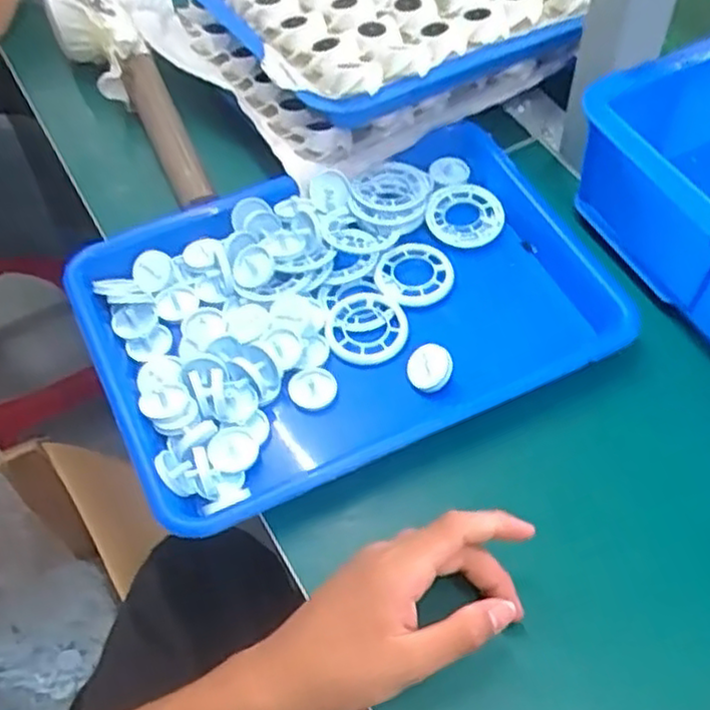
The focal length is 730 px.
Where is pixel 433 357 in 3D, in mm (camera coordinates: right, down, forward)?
(53, 5, 490)

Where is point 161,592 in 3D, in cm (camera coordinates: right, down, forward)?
(-18.0, 22.4, 66.7)

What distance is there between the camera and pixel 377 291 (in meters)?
0.535

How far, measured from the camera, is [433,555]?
34.8cm

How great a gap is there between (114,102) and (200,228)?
0.602ft

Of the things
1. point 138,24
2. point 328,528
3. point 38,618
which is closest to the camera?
point 328,528

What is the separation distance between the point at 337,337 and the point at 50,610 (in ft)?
2.274

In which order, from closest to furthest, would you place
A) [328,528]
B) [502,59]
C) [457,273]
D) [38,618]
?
[328,528] → [457,273] → [502,59] → [38,618]

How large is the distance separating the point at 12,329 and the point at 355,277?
1.237 metres

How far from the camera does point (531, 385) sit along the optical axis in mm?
457

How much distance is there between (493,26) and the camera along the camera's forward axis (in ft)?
2.035

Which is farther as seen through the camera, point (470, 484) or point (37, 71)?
point (37, 71)

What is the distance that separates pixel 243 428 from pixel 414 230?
0.202 m

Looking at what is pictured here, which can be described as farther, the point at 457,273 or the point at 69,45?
the point at 69,45

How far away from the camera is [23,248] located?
990mm

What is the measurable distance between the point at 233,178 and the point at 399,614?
16.97 inches

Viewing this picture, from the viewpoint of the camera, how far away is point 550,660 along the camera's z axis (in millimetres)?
390

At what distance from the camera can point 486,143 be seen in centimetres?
60.9

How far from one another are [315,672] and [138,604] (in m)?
0.389

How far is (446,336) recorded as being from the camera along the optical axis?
50.0cm

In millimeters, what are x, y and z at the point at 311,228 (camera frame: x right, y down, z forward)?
(-29, -85, 548)

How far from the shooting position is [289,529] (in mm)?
456

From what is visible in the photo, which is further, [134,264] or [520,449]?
[134,264]
